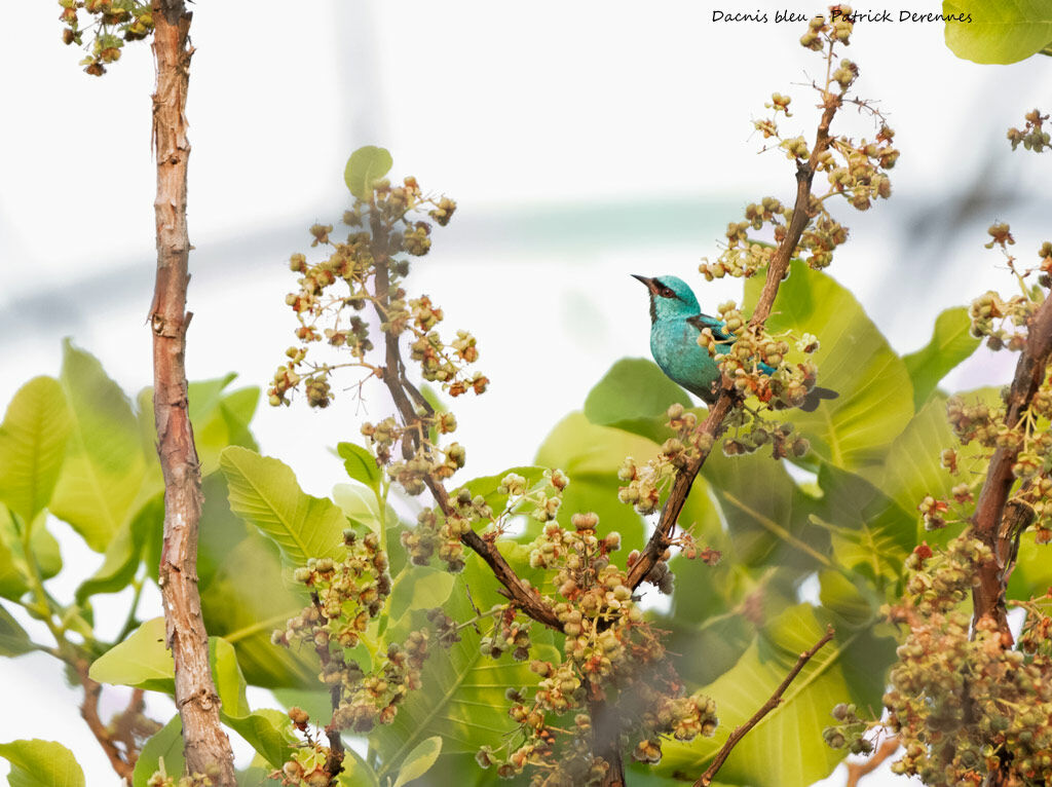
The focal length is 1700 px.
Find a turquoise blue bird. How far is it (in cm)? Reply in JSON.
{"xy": [683, 341], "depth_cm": 95.0}
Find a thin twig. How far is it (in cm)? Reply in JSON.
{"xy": [754, 321], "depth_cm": 74.1}
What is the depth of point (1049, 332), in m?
0.700
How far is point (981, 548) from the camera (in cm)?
70.5
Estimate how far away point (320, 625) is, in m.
0.744
